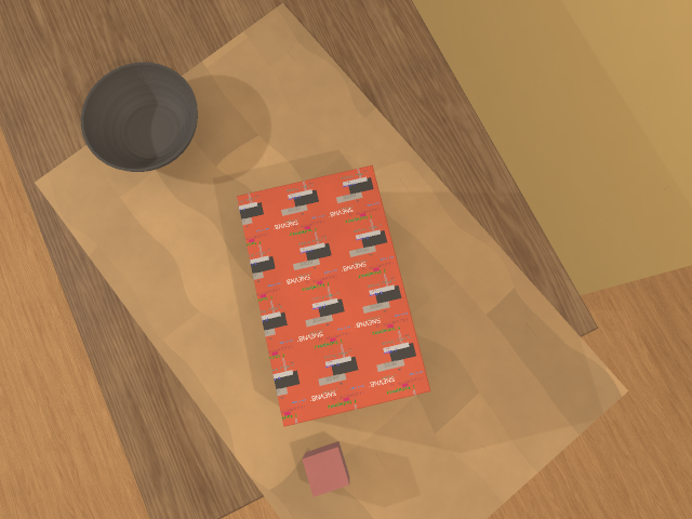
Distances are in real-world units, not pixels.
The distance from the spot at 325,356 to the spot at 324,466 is 117 mm.
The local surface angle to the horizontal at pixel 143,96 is 40°.
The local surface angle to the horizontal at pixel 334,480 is 0°.
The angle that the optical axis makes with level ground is 79°.
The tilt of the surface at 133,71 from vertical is 21°.
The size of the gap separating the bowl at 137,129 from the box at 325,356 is 96 mm.
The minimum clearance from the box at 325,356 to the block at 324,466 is 35 mm.
